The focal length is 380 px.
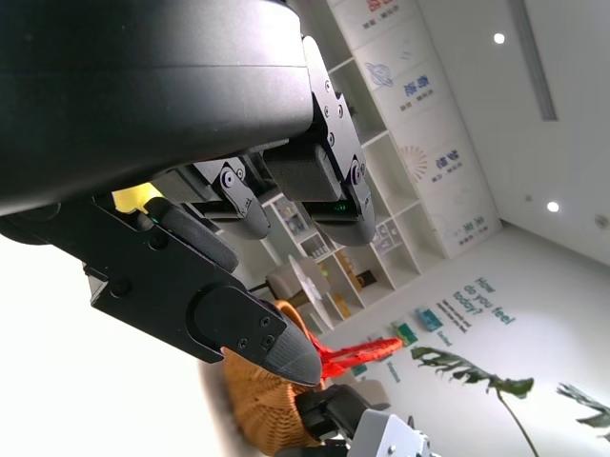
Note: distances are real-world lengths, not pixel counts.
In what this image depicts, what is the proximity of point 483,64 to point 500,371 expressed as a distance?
2.41 metres

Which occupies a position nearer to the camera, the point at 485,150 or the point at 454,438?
the point at 454,438

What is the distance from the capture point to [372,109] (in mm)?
3665

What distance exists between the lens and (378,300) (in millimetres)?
4150

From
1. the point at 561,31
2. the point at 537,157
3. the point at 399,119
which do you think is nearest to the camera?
the point at 561,31

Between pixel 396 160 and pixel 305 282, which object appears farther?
pixel 396 160

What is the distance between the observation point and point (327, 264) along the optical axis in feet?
13.76

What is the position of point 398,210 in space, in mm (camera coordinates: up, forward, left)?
(187, 3990, -937)

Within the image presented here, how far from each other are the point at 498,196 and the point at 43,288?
4148 millimetres

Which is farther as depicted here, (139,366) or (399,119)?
(399,119)

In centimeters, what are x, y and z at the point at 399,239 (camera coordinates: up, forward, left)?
(-12.1, 418.7, -99.3)

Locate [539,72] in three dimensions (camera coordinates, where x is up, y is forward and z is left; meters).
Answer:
(1.063, 2.548, -1.566)

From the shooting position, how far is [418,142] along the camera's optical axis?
3.67 metres

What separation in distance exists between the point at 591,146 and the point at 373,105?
1.80 meters

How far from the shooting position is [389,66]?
3.44m

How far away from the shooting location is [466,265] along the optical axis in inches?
153.03

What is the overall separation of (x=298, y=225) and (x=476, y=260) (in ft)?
6.10

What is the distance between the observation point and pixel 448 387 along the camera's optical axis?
2.95 metres

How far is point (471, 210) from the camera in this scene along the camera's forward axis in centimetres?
394.6

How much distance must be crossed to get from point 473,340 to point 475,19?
255.2 cm

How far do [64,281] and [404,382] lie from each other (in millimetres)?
3317

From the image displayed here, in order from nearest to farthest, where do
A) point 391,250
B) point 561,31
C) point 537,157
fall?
point 561,31 → point 537,157 → point 391,250

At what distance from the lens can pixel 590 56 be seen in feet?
7.16
